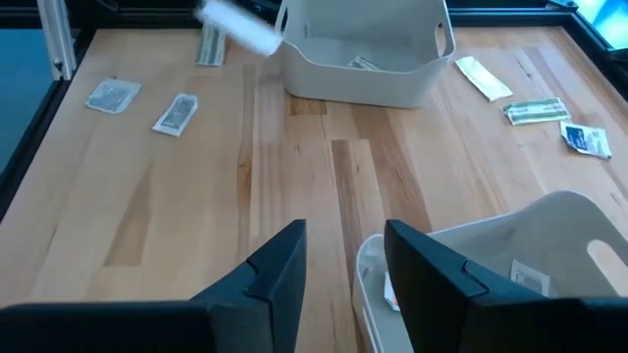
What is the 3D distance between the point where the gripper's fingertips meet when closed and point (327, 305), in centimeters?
18.0

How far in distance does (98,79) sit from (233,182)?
239 millimetres

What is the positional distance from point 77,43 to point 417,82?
45.1cm

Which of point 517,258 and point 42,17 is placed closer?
point 517,258

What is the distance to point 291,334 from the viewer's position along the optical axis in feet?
0.26

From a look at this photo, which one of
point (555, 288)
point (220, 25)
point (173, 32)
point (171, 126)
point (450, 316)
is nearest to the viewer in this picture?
point (450, 316)

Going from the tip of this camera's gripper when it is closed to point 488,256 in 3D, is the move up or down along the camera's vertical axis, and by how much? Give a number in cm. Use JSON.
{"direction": "down", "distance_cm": 5.4}

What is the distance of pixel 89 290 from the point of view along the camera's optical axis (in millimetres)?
261

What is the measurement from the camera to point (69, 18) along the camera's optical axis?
0.42 m

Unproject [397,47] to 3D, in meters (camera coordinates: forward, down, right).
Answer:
(0.453, -0.186, 0.111)

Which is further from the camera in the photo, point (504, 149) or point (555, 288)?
point (504, 149)

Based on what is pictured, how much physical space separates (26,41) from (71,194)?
11.13 inches

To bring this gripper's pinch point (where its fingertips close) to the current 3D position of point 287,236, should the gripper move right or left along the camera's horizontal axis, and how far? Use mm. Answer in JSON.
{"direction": "left", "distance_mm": 20}

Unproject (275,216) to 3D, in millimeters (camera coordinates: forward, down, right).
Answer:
(307, 37, -43)

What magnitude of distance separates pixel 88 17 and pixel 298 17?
0.29 meters

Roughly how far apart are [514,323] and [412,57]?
1.483 feet

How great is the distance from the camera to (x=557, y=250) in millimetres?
266

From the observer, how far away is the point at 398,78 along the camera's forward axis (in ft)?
1.15

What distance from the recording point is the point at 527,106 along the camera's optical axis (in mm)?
406

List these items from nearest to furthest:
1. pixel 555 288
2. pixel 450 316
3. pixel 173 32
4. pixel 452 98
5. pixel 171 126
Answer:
1. pixel 450 316
2. pixel 555 288
3. pixel 171 126
4. pixel 452 98
5. pixel 173 32

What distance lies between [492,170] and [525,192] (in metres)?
0.04

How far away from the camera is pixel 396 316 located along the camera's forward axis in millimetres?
251

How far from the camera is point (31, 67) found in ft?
1.32

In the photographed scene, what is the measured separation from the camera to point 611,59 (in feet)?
1.45

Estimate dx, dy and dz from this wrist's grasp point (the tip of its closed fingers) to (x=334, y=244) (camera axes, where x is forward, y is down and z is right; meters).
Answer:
(0.186, 0.044, 0.003)

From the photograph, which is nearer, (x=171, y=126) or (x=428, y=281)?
(x=428, y=281)

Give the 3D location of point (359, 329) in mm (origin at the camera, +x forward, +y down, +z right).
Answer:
(256, 124, 32)
